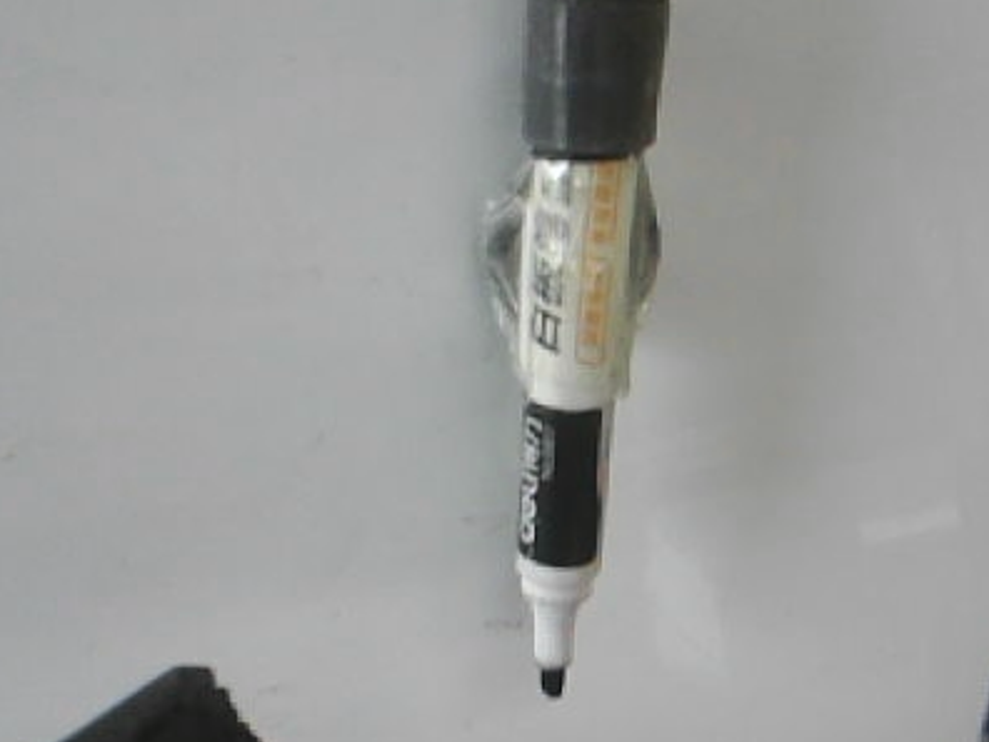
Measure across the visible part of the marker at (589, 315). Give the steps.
Actual span ≈ 2.1 cm
Opposite edges: (511, 309), (638, 320)
Span in pixels = √((638 − 511)² + (320 − 309)²) = 127 px
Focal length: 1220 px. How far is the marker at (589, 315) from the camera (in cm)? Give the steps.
Depth = focal length × actual span / span in pixels = 1220 × 2.1 / 127 = 20.2 cm
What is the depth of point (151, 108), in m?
0.190
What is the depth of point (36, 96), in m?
0.186
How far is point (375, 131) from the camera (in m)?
0.196
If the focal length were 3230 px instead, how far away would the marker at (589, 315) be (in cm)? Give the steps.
Depth = focal length × actual span / span in pixels = 3230 × 2.1 / 127 = 53.4 cm
